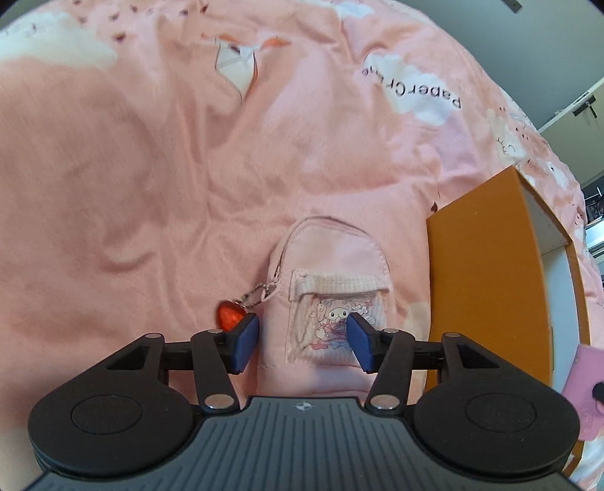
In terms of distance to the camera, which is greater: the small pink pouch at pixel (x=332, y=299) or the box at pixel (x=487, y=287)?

The box

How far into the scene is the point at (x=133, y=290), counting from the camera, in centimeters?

Roughly 12.3 cm

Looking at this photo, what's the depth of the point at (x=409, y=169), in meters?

Roughly 0.276 m

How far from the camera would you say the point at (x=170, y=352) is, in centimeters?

Roughly 8.3 cm

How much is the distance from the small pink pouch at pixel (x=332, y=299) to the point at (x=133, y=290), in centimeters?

Roughly 10.5 cm

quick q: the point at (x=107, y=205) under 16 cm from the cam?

Yes

